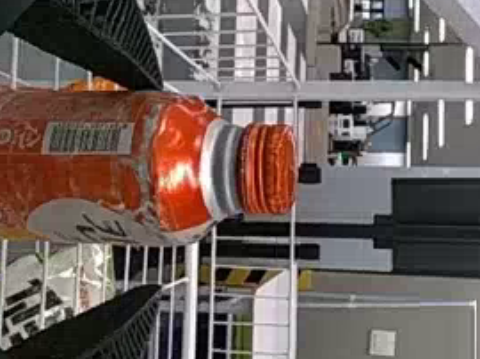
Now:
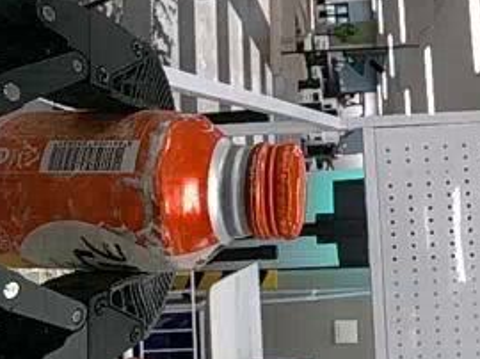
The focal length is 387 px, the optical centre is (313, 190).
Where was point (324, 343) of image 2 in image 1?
[358, 354]
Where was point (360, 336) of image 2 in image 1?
[397, 349]
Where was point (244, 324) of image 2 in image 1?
[283, 332]
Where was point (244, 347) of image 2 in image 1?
[281, 357]
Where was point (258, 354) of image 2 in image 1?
out of view
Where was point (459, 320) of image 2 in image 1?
out of view
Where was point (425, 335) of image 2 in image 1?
out of view
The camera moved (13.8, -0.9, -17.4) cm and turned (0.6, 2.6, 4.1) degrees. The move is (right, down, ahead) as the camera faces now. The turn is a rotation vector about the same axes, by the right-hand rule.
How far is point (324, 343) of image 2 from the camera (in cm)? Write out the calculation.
Match in image 1: (358, 354)
Lens distortion: small
With the camera's turn undone = (358, 354) rotated by (-0.6, -2.6, -4.1) degrees = (352, 355)
Shift in x = 352 - 324 = 28 px
Pixels from centre = 352 - 313 = 39 px
Depth = (focal length · move right - pixels from centre · move ahead) / shift = (387 · 13.8 - 39 · (-17.4)) / 28 = (5340.6 - (-678.6)) / 28 = 6019.2 / 28 = 215.0 cm
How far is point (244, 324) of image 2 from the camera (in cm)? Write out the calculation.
Match in image 1: (283, 332)
Lens distortion: small
With the camera's turn undone = (283, 332) rotated by (-0.6, -2.6, -4.1) degrees = (276, 340)
Shift in x = 276 - 244 = 32 px
Pixels from centre = 276 - 313 = -37 px
Depth = (focal length · move right - pixels from centre · move ahead) / shift = (387 · 13.8 - (-37) · (-17.4)) / 32 = (5340.6 - 643.8) / 32 = 4696.8 / 32 = 146.8 cm
